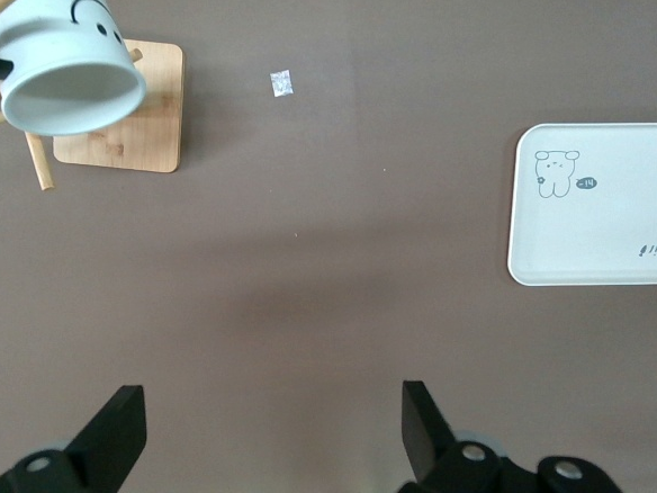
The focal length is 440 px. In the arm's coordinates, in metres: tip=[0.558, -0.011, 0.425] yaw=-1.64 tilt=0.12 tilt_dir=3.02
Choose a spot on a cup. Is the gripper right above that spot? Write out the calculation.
Cup: pixel (73, 82)
Where the gripper would land: (298, 207)
Offset right in the picture ≈ -0.178 m
Offset up in the picture ≈ 0.142 m
Picture right, in the arm's axes = (cos(yaw), sin(yaw)) = (cos(-1.64), sin(-1.64)) = (-0.069, -0.998)
Picture up, in the arm's axes = (-sin(yaw), cos(yaw)) = (0.998, -0.069)
Move = offset right × picture right + offset up × picture up = -0.178 × (-0.069, -0.998) + 0.142 × (0.998, -0.069) = (0.154, 0.168) m
Goal = tip + move = (0.558, -0.011) + (0.154, 0.168) = (0.712, 0.157) m
Distance to move = √(0.154² + 0.168²) = 0.228 m
Lined up (within 0.02 m)? 0.228 ≥ 0.02, so no
